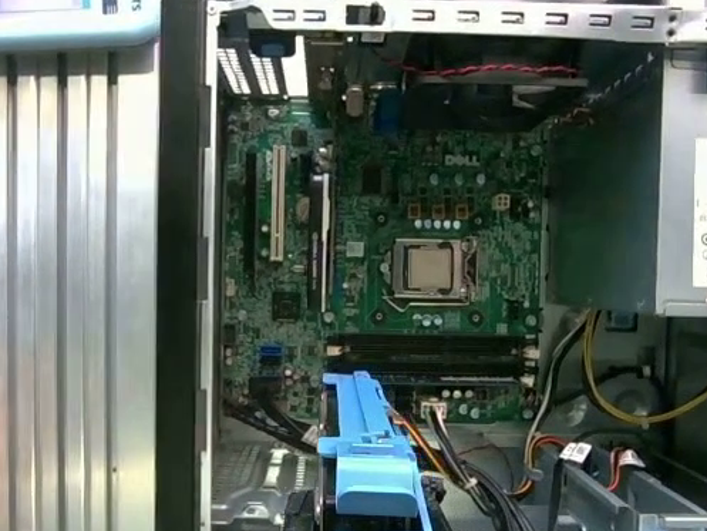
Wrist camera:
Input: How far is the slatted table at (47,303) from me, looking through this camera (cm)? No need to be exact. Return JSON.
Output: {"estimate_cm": 44}
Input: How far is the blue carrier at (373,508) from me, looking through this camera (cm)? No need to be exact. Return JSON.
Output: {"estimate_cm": 12}
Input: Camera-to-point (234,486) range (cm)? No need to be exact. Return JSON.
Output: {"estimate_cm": 33}
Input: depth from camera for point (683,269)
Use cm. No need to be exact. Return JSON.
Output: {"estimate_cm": 30}
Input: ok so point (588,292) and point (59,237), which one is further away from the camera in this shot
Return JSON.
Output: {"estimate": "point (59,237)"}
